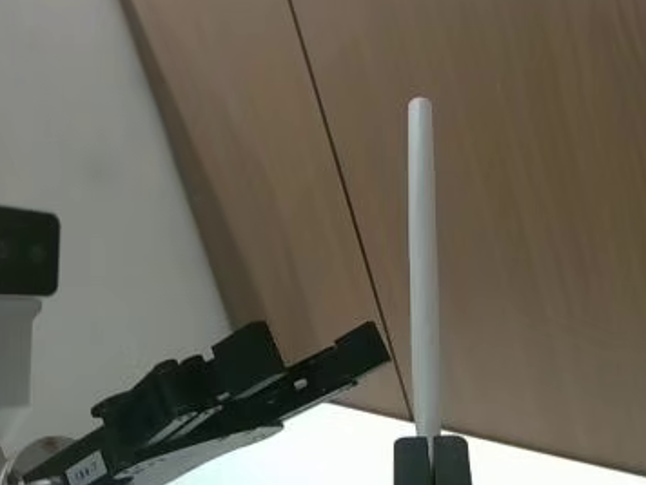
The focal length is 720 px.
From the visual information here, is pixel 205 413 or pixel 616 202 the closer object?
pixel 205 413

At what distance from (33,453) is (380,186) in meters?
0.437

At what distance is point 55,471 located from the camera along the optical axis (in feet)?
0.935

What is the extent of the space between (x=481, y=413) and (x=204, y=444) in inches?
18.10

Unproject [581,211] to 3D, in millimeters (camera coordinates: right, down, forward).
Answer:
(186, -22, 502)

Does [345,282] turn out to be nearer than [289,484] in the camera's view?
No

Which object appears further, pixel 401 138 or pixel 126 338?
pixel 126 338

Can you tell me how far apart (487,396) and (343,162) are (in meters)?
0.265

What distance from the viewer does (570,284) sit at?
531 millimetres

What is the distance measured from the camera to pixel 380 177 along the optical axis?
67.3 cm

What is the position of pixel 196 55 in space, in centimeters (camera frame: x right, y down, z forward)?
(-14.5, -21.7, 86.1)

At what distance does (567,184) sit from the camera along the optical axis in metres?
0.505

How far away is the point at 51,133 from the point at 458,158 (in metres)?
0.543

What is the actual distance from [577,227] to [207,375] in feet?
1.210

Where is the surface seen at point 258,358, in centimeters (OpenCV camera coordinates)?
(-1.9, 3.5, 21.5)

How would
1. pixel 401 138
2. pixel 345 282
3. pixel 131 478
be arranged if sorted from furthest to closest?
pixel 345 282 → pixel 401 138 → pixel 131 478

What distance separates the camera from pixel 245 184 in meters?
0.874

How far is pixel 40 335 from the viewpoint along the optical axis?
2.898ft

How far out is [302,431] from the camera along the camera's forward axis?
781mm

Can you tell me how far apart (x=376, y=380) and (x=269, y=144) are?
0.938 feet

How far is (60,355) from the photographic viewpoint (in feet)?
2.943

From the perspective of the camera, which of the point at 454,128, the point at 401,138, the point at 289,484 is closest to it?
the point at 454,128

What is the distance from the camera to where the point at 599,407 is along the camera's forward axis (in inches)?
21.59
